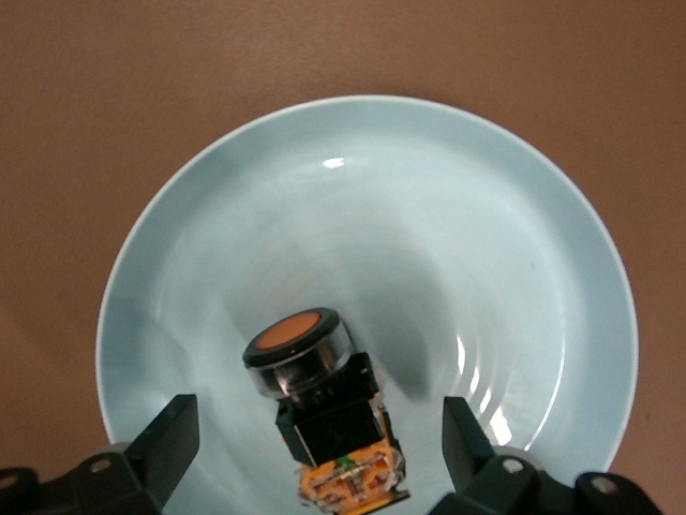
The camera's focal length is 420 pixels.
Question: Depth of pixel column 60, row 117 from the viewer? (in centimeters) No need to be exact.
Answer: I'd say 15cm.

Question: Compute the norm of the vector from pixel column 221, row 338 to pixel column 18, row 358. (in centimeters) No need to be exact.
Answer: My estimate is 8cm.

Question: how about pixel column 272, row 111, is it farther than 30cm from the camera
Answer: Nope.

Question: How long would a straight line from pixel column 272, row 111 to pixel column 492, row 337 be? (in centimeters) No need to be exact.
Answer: Straight line: 12cm.

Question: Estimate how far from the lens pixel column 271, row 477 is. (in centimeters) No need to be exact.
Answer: The depth is 17cm.

